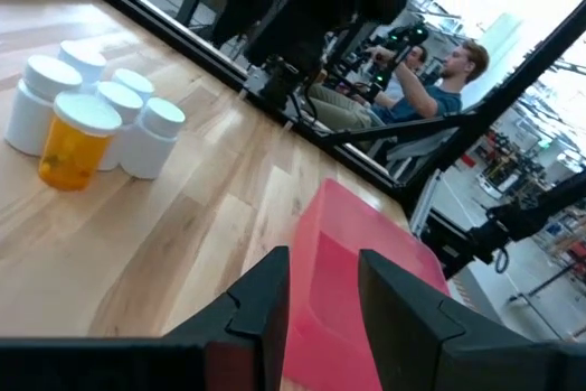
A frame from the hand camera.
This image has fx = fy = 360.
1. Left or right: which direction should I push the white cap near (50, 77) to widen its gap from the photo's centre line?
left
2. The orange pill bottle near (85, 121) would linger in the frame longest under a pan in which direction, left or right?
left
